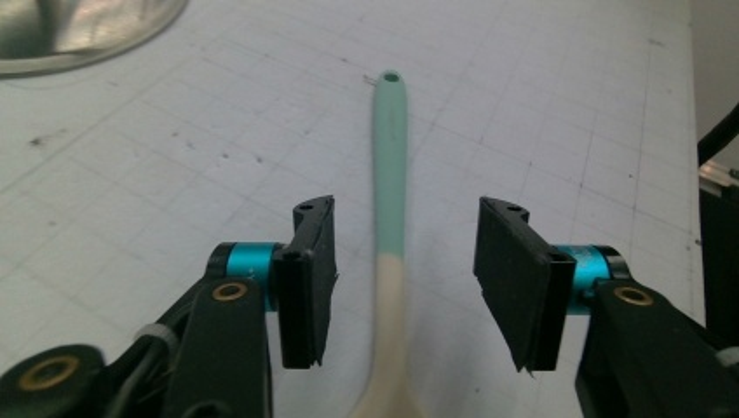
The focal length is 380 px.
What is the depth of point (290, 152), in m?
0.16
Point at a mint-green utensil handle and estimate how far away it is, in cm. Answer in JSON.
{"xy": [391, 100], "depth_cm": 18.3}
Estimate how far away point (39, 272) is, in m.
0.12
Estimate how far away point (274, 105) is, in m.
0.18
